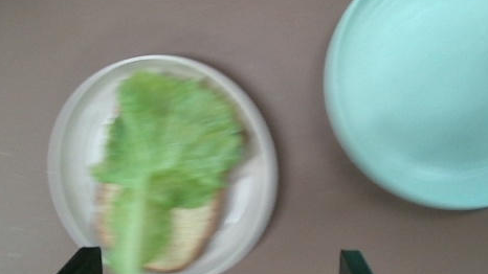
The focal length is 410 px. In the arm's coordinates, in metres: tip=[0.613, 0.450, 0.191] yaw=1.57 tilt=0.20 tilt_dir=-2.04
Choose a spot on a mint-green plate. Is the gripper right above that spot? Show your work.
Mint-green plate: at (455, 75)
Going straight down, the gripper lands at: (275, 178)
Error right in the image: about 0.143 m
Error up in the image: about 0.082 m
Image right, in the arm's axes = (cos(yaw), sin(yaw)) = (cos(1.57), sin(1.57)) = (0.001, 1.000)
Image up, in the arm's axes = (-sin(yaw), cos(yaw)) = (-1.000, 0.001)
Move = error right * image right + error up * image up = 0.143 * (0.001, 1.000) + 0.082 * (-1.000, 0.001) = (-0.082, 0.143) m
Target = tip + move = (0.613, 0.450) + (-0.082, 0.143) = (0.531, 0.593) m
Length of the move = sqrt((-0.082)^2 + 0.143^2) = 0.165 m
Lined up (within 0.02 m)? 0.165 >= 0.02, so no
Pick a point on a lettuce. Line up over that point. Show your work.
Lettuce: at (173, 145)
Going straight down, the gripper lands at: (275, 178)
Error right in the image: about -0.079 m
Error up in the image: about 0.029 m
Image right, in the arm's axes = (cos(yaw), sin(yaw)) = (cos(1.57), sin(1.57)) = (0.001, 1.000)
Image up, in the arm's axes = (-sin(yaw), cos(yaw)) = (-1.000, 0.001)
Move = error right * image right + error up * image up = -0.079 * (0.001, 1.000) + 0.029 * (-1.000, 0.001) = (-0.029, -0.079) m
Target = tip + move = (0.613, 0.450) + (-0.029, -0.079) = (0.584, 0.371) m
Length of the move = sqrt((-0.029)^2 + (-0.079)^2) = 0.084 m
Lined up before the move (within 0.02 m)? 0.084 >= 0.02, so no
